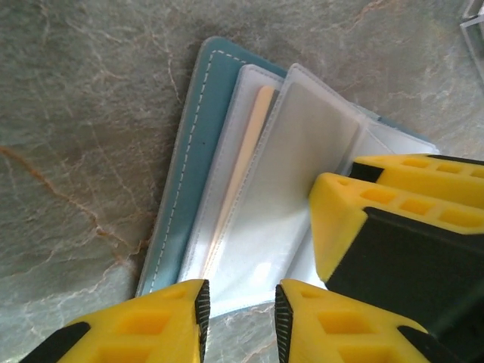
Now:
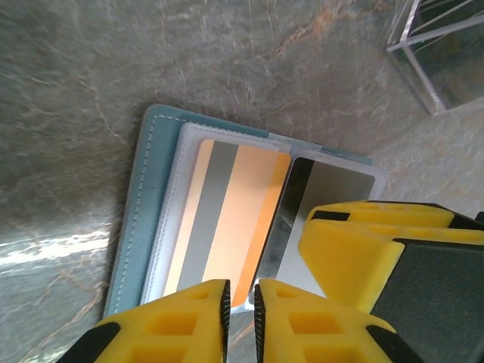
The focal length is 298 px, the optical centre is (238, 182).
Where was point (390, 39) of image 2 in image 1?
[467, 13]
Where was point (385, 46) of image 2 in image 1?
[459, 21]
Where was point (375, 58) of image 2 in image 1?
[448, 35]
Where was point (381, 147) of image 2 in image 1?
[438, 137]
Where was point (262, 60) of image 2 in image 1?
[338, 30]
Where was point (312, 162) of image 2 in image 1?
moved
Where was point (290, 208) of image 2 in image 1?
hidden
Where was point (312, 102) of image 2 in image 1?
[380, 82]
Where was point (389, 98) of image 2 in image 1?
[454, 82]
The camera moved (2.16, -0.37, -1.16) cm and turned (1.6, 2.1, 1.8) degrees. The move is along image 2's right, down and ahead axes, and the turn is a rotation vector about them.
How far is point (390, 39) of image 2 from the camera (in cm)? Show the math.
In image 1: (467, 13)
Lens distortion: small
With the camera's turn undone = (467, 13) rotated by (-1.6, -2.1, -1.8) degrees = (442, 21)
Disparity in x = 442 − 390 = 52 px
Pixels from centre = 442 − 238 = 204 px
Depth = (focal length × move right − pixels from centre × move ahead) ÷ disparity = (298 × 2.16 − 204 × (-1.16)) ÷ 52 = (643.68 − (-236.64)) ÷ 52 = 880.32 ÷ 52 = 16.9 cm
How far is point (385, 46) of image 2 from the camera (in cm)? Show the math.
In image 1: (459, 21)
Lens distortion: small
With the camera's turn undone = (459, 21) rotated by (-1.6, -2.1, -1.8) degrees = (435, 29)
Disparity in x = 435 − 385 = 50 px
Pixels from centre = 435 − 238 = 197 px
Depth = (focal length × move right − pixels from centre × move ahead) ÷ disparity = (298 × 2.16 − 197 × (-1.16)) ÷ 50 = (643.68 − (-228.52)) ÷ 50 = 872.2 ÷ 50 = 17.4 cm
